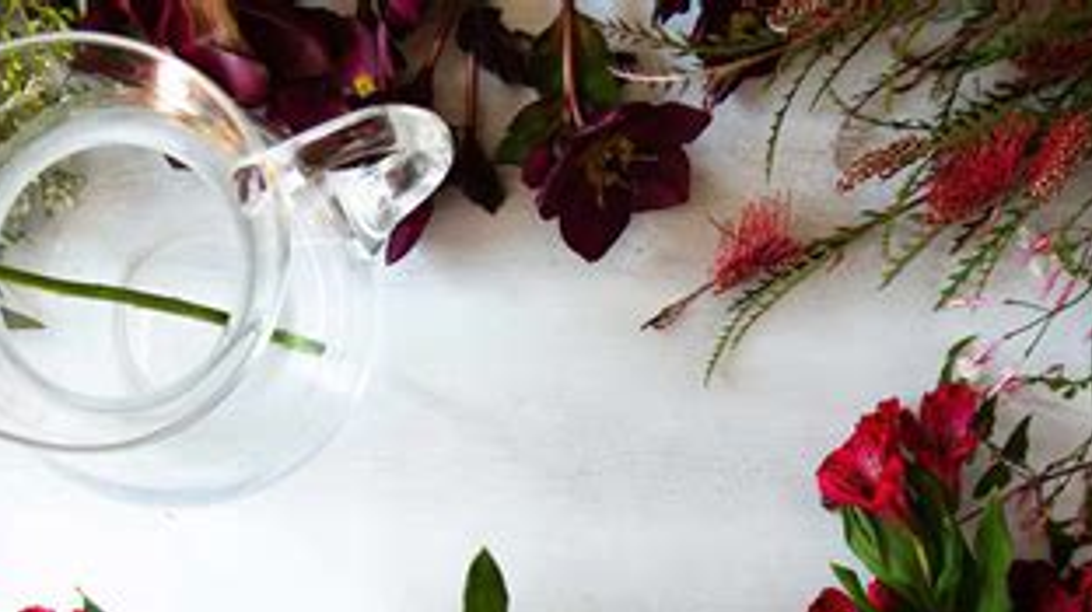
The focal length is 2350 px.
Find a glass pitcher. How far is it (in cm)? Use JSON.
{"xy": [145, 229], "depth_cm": 96.2}
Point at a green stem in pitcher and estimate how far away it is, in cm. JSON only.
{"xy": [36, 281], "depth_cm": 89.9}
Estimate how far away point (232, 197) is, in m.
0.94
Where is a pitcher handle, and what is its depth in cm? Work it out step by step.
Position in the image: (358, 166)
Edge pixels: (236, 180), (453, 159)
Span in the image = √((453 − 236)² + (180 − 159)²) = 218 px
Real span ≈ 8.5 cm
Distance from the camera = focal length × real span ÷ span in the image = 2350 × 8.5 ÷ 218 = 91.6 cm
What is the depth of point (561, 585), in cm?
99.8
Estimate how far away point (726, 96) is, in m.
0.96
